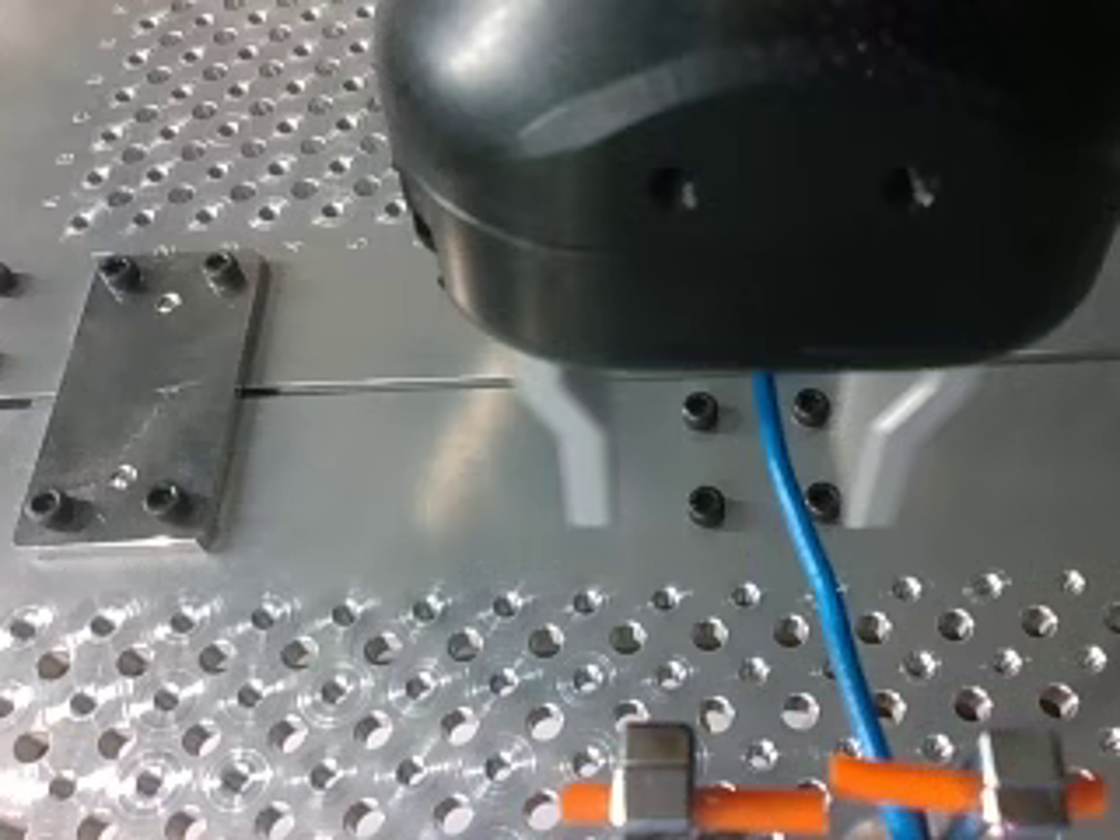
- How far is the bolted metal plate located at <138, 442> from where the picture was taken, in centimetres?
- It's roughly 28.9 centimetres from the lens.
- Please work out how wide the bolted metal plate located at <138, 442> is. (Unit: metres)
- roughly 0.051 metres
